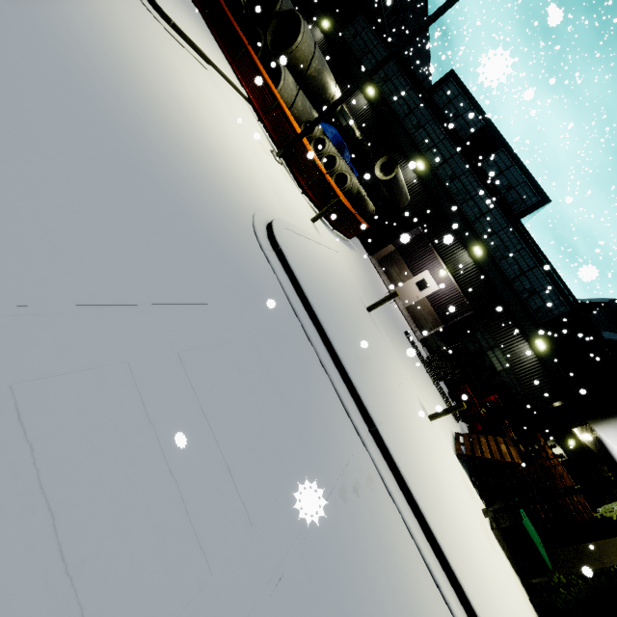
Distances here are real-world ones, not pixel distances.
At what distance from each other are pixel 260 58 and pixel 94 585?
18.7 m

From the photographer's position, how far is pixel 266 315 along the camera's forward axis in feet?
17.3

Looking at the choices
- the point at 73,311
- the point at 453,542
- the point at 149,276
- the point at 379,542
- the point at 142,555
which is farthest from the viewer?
the point at 453,542

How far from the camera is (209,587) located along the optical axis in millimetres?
2387

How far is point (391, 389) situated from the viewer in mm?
8227

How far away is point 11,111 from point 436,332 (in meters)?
19.0

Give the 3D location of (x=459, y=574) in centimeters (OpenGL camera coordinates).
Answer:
(274, -483, -561)

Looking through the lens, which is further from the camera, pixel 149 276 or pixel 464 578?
pixel 464 578

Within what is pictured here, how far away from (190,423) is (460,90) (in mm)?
25813

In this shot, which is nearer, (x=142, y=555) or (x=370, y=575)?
(x=142, y=555)

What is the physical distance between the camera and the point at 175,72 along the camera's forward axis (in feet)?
26.0

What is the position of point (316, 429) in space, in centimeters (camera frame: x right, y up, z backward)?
(13, -187, -476)

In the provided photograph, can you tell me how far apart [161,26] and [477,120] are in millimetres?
19339

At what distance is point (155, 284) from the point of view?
3543 mm

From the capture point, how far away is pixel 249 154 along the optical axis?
9.59m

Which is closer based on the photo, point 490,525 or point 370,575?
point 370,575

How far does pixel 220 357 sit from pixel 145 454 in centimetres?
146

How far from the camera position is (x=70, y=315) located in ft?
8.48

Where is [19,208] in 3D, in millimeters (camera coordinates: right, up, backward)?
(-2521, 871, -2693)

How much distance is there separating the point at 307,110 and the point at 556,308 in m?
16.9

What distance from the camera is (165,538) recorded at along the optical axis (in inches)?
91.0

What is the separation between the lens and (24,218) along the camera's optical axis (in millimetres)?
2686

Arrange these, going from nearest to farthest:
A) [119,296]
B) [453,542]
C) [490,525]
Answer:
[119,296] → [453,542] → [490,525]
